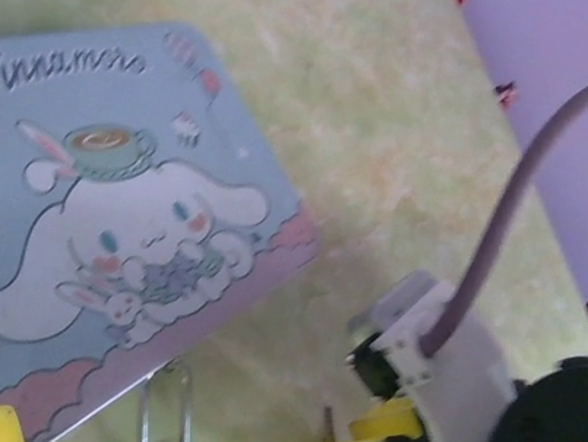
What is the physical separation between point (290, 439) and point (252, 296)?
11.7 cm

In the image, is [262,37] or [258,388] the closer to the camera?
[258,388]

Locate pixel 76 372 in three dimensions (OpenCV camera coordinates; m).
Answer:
(-0.066, 0.046, 0.175)

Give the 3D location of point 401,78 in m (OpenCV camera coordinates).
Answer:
(0.107, -0.142, 0.572)

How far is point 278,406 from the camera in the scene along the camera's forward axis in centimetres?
31.3

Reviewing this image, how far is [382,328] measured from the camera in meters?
0.222

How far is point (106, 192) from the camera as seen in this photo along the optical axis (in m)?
0.207

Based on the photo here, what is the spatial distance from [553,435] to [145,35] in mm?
217

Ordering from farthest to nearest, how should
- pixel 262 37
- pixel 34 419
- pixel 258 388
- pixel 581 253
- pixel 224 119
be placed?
pixel 581 253
pixel 262 37
pixel 258 388
pixel 224 119
pixel 34 419

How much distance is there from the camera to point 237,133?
26.6cm

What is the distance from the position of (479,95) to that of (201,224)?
0.550 metres

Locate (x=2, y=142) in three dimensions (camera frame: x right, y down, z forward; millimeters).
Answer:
(-96, -26, 189)

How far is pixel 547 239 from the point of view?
0.652 meters

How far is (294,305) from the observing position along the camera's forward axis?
0.351m

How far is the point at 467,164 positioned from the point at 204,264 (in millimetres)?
432

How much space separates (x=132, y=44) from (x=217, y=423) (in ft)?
0.598

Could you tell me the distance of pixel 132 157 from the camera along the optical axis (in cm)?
22.1

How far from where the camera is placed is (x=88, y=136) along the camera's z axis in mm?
212

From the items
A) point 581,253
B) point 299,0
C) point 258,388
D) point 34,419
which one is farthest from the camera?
point 581,253

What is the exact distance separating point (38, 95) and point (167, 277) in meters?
0.079

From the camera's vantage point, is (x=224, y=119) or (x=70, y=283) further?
(x=224, y=119)

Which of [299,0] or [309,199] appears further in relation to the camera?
[299,0]

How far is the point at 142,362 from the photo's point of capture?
0.626ft
